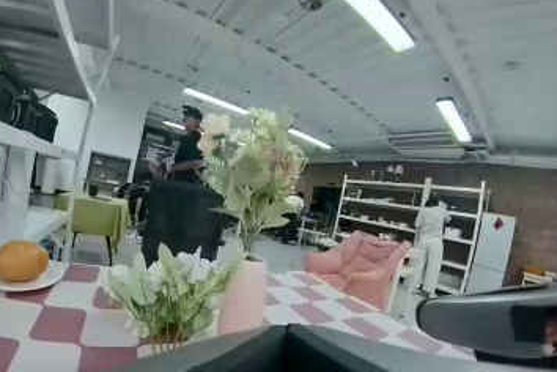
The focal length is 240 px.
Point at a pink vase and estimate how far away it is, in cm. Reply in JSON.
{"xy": [243, 295], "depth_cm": 27.7}
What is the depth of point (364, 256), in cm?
210.9
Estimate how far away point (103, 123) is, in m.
3.89
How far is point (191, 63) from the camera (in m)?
3.25
